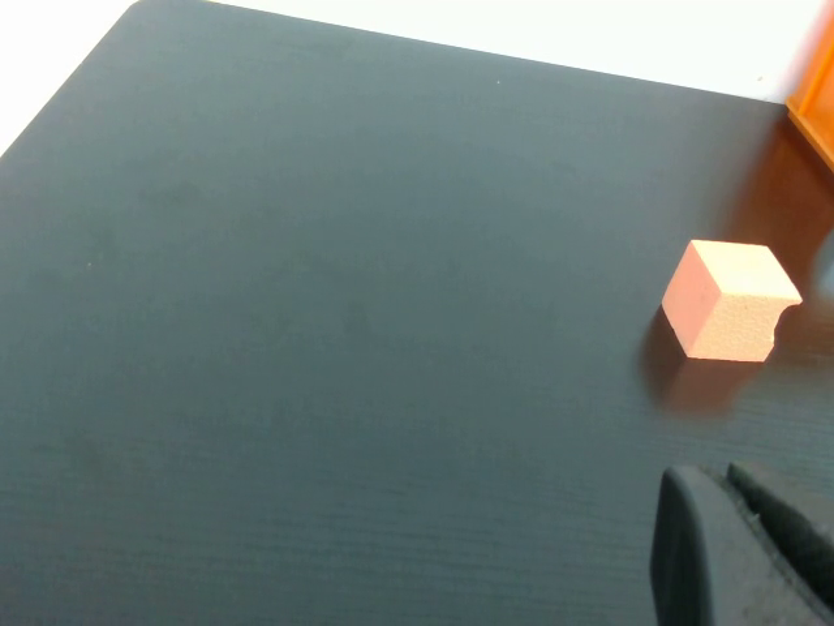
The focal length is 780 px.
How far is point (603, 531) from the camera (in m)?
0.264
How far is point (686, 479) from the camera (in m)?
0.104
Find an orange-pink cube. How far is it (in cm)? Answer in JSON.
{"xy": [726, 300], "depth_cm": 32.3}
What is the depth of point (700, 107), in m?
0.551
